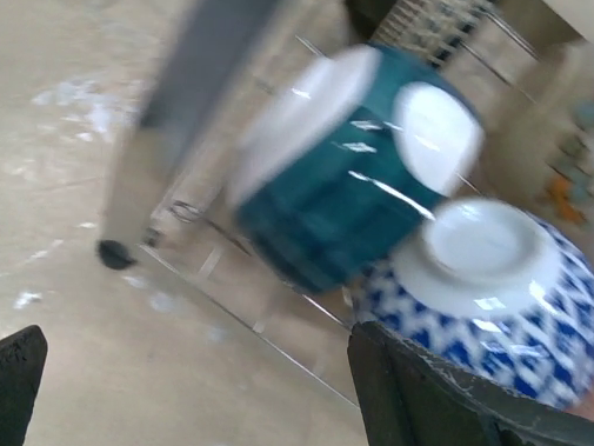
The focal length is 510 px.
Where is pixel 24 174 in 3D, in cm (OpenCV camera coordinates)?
(-15.0, -2.7, 26.3)

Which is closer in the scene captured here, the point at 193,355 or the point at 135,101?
the point at 193,355

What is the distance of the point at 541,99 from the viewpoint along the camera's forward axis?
0.902ft

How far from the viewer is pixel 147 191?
0.553 ft

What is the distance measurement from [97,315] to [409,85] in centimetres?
19.1

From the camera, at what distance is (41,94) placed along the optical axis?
0.277 m

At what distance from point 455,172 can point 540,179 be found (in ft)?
0.368

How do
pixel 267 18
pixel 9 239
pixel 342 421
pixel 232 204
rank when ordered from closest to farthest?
pixel 267 18
pixel 232 204
pixel 9 239
pixel 342 421

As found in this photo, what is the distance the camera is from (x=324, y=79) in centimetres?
19.7

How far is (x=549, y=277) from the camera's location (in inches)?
8.50

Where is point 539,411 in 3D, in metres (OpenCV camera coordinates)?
(0.041, 0.032, 0.091)

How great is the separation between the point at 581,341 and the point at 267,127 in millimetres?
153

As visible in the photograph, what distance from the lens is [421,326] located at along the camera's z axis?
0.218 m

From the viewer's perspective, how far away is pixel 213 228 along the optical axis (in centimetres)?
29.9

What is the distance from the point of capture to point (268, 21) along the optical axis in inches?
4.69

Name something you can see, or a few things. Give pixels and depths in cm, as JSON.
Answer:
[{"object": "blue-and-white zigzag-patterned bowl", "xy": [538, 338], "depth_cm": 21.0}, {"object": "chrome rack leg", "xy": [197, 91], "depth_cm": 13.1}, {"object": "round teal ceramic bowl", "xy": [338, 208], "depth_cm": 18.5}]

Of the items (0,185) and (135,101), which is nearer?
(0,185)

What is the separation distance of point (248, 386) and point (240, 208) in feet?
0.415
